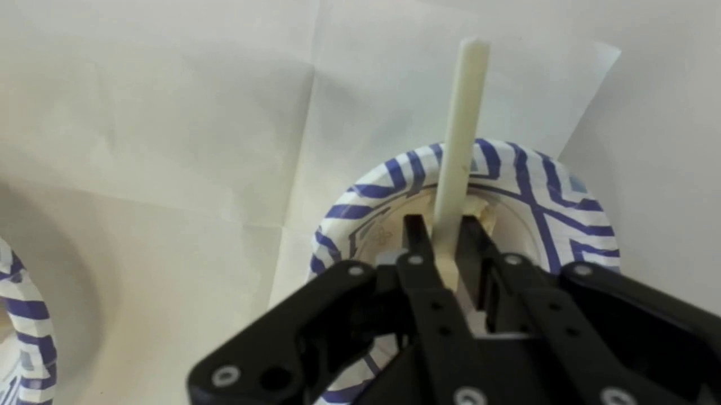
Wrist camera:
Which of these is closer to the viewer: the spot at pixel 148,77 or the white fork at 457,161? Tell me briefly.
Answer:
Looks like the white fork at 457,161.
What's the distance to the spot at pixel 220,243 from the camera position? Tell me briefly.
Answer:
Estimated at 0.199 m.
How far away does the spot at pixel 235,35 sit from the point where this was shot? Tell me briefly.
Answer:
About 0.181 m.
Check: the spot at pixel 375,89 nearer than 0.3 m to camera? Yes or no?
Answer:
Yes
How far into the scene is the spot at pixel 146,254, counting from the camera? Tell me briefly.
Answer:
0.196 m or so.
